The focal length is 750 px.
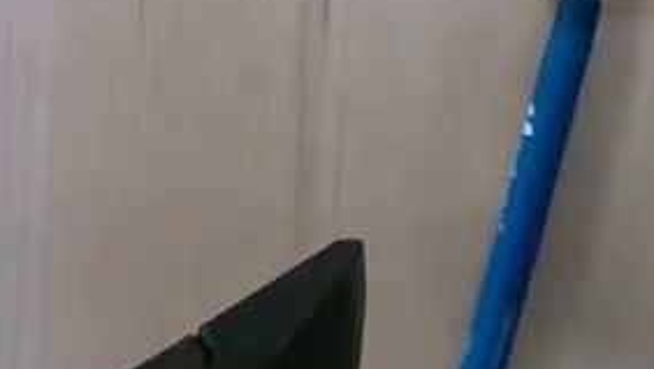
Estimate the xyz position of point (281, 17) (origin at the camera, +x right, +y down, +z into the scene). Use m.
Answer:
(-0.008, -0.030, 0.139)

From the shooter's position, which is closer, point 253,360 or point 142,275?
point 253,360

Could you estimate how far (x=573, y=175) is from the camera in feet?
0.435

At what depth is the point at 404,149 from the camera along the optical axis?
13.6 centimetres

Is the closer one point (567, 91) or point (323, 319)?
point (323, 319)

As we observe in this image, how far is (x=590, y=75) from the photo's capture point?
0.132 metres

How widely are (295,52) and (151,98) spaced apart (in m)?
0.027

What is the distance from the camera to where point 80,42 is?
14.4 cm

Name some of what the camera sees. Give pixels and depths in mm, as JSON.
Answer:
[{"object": "blue crayon", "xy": [527, 198], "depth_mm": 130}]

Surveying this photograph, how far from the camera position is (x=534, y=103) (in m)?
0.130

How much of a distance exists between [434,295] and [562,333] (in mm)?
24

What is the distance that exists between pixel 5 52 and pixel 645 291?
124 mm

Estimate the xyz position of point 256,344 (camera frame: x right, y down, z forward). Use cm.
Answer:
(-0.6, 1.5, 7.6)

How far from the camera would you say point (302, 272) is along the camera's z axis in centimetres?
9.6

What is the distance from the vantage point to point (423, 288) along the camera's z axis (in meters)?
0.137

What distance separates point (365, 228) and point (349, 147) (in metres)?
0.015

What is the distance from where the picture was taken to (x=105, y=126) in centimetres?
14.3
